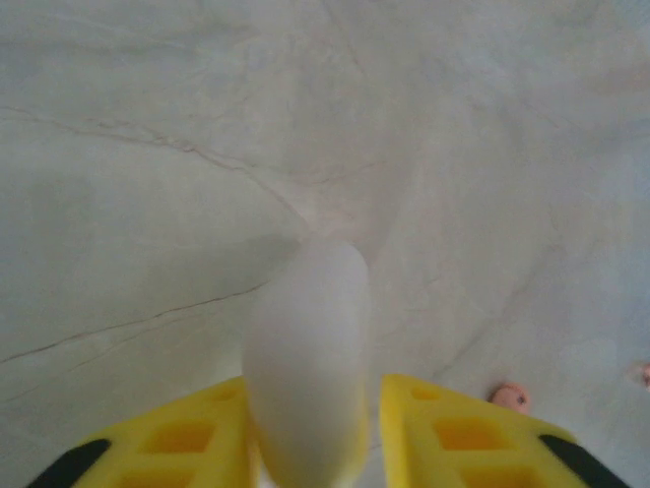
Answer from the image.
[INFO] which nearer the surface at 36,60 or the surface at 468,386: the surface at 36,60
[INFO] depth at the surface at 212,195: 10.0 centimetres
[INFO] the surface at 185,119 or the surface at 643,321 farther away: the surface at 643,321
